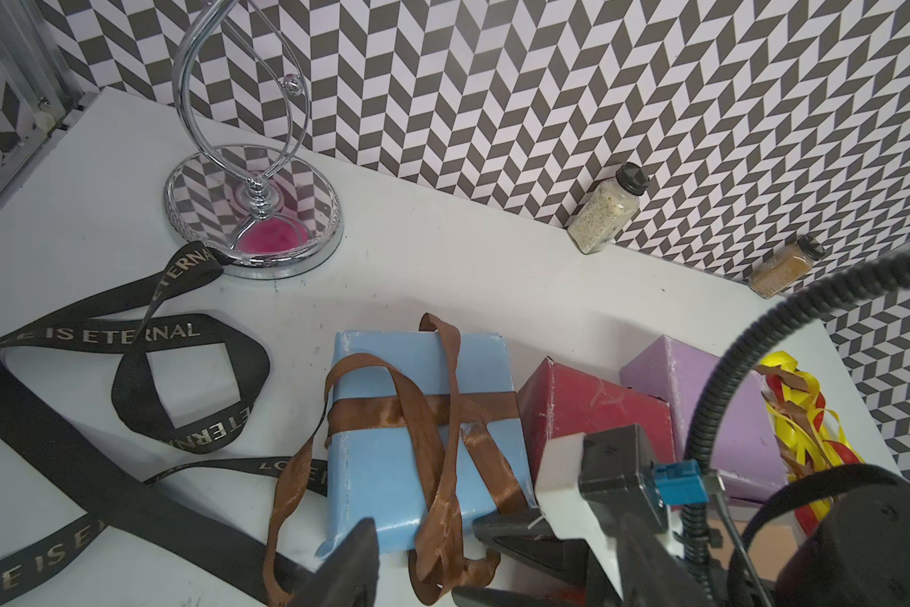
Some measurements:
Check the distance from my fingertips to the black lettered ribbon located at (x=98, y=478).
Answer:
about 28.3 cm
how much left or right till im lined up with the brown ribbon located at (x=425, y=417)
Answer:
left by 3.0 cm
How far apart are the fingertips and the light blue gift box located at (x=385, y=478)?
Answer:
about 15.2 cm
Looking at the image, how far left or right of the fingertips is the chrome stand located at (x=256, y=225)?
Answer:
left by 20.6 cm
Determine the axial distance between the fingertips and the chrome stand located at (x=256, y=225).
Answer:
about 28.7 cm
